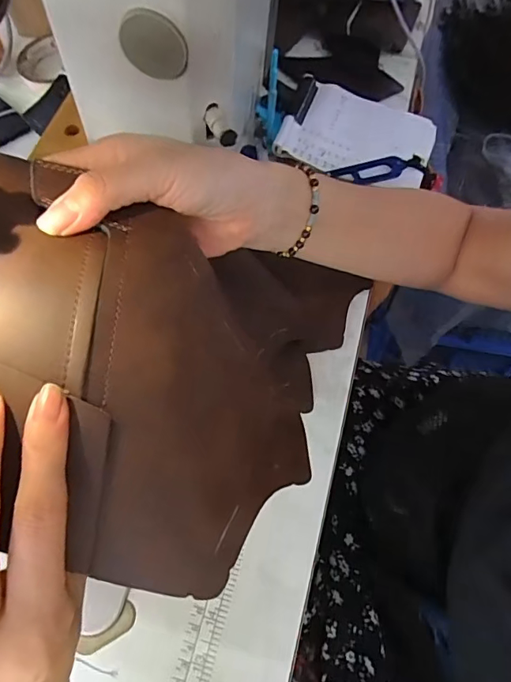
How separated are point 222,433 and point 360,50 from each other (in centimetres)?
46.9

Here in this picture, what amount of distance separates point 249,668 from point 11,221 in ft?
0.958

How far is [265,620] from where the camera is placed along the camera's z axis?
0.308 m

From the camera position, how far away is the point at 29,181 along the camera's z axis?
22.3 cm

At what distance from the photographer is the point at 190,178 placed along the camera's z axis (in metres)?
0.226

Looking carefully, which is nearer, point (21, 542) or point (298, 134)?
point (21, 542)

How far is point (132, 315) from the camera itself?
204 millimetres

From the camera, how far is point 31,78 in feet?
1.712

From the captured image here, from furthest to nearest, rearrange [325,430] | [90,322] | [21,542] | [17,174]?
[325,430], [17,174], [90,322], [21,542]

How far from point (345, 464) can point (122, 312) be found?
363mm

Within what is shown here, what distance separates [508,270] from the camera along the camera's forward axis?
0.321 meters

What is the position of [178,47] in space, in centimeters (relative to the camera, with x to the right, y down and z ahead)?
(-5.3, -20.2, 32.1)

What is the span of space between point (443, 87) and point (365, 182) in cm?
37.5

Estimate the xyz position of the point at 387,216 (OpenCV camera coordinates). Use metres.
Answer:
(0.087, -0.082, 0.309)

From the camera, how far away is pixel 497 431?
1.005 ft

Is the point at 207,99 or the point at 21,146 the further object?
the point at 21,146

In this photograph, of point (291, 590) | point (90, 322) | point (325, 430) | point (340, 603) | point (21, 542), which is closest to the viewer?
point (21, 542)

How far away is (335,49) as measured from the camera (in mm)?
501

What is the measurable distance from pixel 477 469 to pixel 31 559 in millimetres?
266

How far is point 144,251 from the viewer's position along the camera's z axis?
8.56 inches

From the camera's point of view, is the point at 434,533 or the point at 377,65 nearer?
the point at 434,533

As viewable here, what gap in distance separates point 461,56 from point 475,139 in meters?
0.128

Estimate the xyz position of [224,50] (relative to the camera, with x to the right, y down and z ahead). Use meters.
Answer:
(-0.022, -0.210, 0.337)
